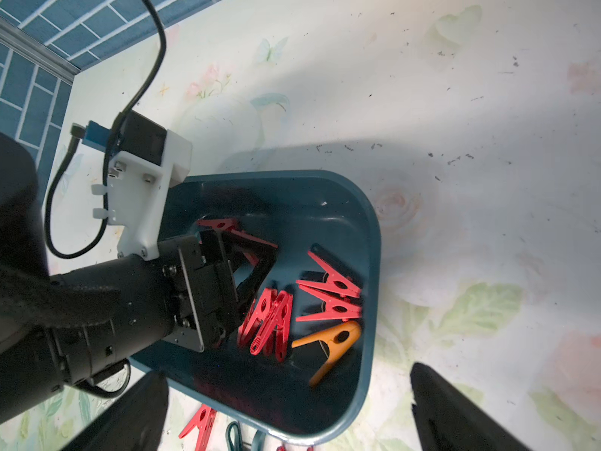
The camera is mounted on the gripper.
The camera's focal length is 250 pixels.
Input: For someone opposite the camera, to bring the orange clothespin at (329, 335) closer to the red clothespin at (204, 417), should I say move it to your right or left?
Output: right
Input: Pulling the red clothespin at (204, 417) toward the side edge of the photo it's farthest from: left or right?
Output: right
